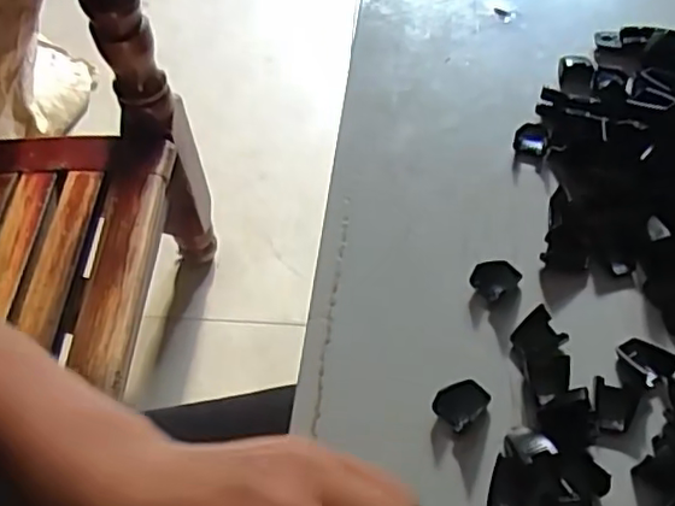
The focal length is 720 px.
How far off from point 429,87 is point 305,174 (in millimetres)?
710

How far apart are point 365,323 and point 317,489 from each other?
122mm

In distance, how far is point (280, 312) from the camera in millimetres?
1018

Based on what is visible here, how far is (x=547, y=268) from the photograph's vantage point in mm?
350

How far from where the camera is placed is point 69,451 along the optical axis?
0.26 m

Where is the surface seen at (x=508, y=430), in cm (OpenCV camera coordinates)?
(7.3, 7.6, 30.3)

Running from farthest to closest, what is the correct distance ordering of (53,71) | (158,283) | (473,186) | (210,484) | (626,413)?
(53,71)
(158,283)
(473,186)
(626,413)
(210,484)

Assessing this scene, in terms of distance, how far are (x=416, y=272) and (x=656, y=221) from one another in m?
0.12

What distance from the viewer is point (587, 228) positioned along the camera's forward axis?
1.171 ft

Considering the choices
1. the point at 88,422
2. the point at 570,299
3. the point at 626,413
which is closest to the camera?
the point at 88,422

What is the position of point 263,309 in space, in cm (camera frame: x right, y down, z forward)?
(-10.5, 7.9, 102.0)

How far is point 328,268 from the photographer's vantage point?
1.160ft

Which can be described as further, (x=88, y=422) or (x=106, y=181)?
(x=106, y=181)

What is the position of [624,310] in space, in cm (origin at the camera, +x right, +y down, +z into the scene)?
(13.7, 2.7, 33.6)

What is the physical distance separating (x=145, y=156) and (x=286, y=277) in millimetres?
345

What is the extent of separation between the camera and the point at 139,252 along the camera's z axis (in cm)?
69.3

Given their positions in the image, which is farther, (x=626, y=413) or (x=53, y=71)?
(x=53, y=71)

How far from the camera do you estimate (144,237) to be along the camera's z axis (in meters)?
0.70

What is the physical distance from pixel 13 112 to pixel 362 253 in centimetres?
95.7

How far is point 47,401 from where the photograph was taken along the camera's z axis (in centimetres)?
27.6

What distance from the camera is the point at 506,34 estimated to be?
0.46m

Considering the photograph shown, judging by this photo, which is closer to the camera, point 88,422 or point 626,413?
point 88,422

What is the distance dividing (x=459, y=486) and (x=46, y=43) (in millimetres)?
1217
